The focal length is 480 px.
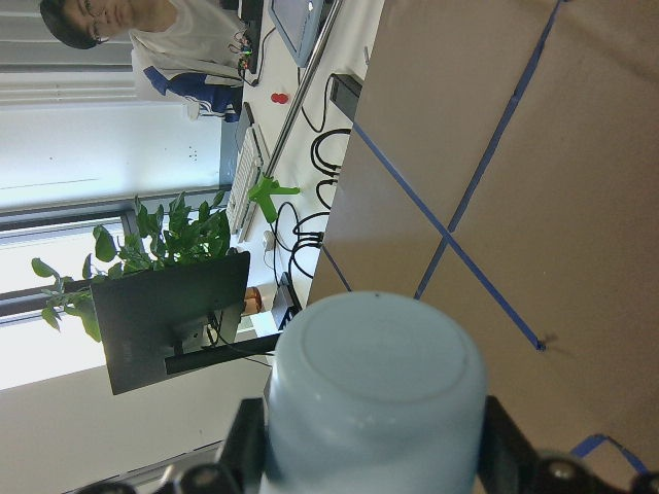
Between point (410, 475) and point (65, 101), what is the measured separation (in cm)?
374.9

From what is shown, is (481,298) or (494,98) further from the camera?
(481,298)

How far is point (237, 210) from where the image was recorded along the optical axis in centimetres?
145.4

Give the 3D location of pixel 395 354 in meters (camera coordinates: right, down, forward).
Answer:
(0.016, 0.027, 0.120)

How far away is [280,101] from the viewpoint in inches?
41.24

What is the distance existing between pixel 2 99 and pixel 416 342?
376.8 centimetres

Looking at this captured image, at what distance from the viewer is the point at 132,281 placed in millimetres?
932

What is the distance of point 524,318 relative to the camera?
0.459m

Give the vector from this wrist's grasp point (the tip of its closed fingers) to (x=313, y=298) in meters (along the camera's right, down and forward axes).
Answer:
(-0.047, 0.042, 0.761)

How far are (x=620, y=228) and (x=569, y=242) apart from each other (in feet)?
0.150

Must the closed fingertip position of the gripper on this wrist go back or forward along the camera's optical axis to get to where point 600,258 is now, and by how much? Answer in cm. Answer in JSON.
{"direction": "forward", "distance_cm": 21.9}

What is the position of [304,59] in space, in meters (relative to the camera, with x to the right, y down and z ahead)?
(-0.051, -0.352, 0.897)

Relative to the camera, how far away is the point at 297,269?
1.103m

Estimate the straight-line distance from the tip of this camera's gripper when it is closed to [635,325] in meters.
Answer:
0.299

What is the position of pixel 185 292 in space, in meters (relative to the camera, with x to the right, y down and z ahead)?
(-0.312, 0.098, 1.026)

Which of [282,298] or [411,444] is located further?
[282,298]

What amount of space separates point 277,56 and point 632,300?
2.983ft

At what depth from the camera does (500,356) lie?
49.6 cm

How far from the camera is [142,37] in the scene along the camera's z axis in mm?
1411

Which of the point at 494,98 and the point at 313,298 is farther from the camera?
the point at 313,298

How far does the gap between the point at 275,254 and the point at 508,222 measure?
887 mm

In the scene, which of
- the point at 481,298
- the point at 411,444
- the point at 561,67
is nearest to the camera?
the point at 411,444

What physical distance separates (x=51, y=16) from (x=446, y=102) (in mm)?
1201

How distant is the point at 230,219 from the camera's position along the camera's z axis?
1574mm

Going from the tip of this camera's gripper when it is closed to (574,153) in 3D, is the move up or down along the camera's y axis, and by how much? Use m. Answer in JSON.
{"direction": "up", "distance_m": 0.133}

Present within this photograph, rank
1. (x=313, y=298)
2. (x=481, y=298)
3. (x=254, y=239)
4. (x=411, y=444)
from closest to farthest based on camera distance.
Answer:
(x=411, y=444)
(x=481, y=298)
(x=313, y=298)
(x=254, y=239)

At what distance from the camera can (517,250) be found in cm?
45.4
